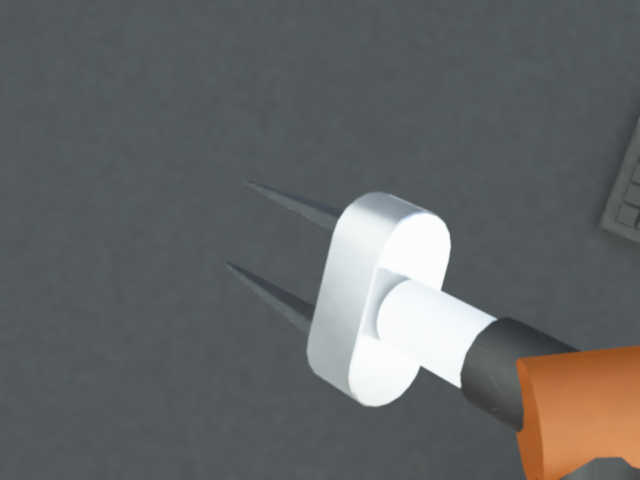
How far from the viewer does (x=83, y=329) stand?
0.973 m

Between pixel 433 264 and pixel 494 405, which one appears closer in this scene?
pixel 494 405

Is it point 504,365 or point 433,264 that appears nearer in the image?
point 504,365

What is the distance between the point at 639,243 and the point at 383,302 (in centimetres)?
43.5

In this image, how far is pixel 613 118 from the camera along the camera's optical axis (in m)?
0.999

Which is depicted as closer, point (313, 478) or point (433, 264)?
point (433, 264)

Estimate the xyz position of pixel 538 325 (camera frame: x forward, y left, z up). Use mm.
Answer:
(974, -191, -75)

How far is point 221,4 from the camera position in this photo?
1013 millimetres

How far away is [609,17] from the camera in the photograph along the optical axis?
1011 mm

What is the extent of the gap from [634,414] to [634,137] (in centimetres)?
53.4

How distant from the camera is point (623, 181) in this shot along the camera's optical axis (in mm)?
977

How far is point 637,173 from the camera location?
0.975m

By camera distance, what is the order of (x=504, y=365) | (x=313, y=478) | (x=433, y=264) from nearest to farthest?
(x=504, y=365), (x=433, y=264), (x=313, y=478)

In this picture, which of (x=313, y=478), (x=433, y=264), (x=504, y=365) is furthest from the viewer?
(x=313, y=478)

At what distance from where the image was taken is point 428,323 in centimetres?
59.0

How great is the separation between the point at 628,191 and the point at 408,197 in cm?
19.2

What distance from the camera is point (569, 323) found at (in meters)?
0.974

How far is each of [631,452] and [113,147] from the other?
2.032ft

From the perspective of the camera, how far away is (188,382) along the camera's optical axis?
96.7 cm

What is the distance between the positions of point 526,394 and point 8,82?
2.127 feet

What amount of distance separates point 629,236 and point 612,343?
0.095 metres

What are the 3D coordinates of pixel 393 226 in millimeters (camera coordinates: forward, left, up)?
(608, -40, 7)

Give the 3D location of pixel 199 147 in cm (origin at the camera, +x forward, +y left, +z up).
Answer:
(99.5, 10.8, 8.3)
